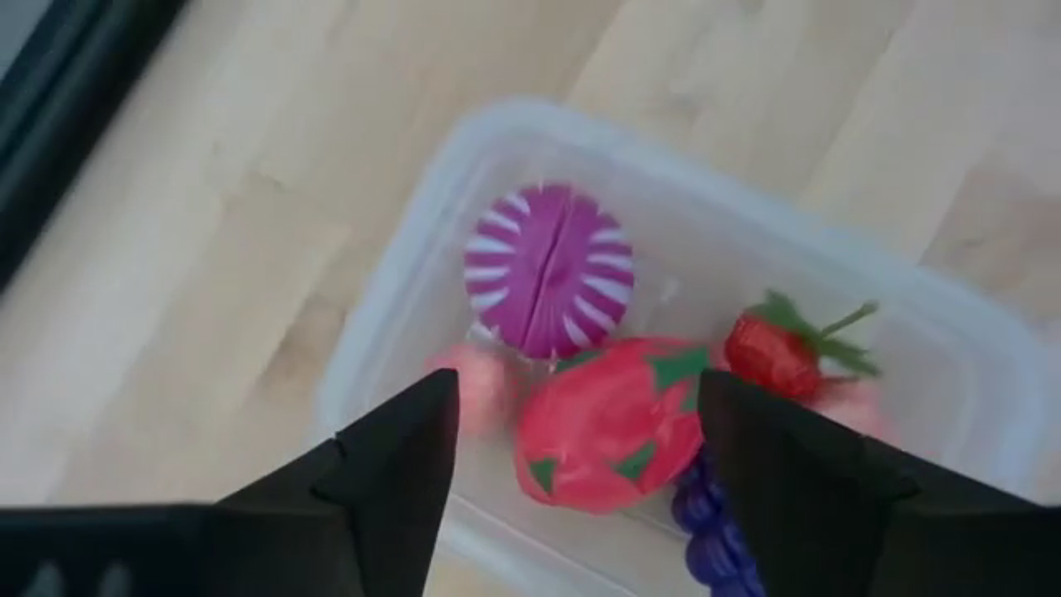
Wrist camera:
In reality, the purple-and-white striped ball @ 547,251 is 5.1 centimetres wide.
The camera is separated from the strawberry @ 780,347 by 16.3 centimetres.
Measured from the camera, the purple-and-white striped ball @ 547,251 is 15.7 centimetres away.
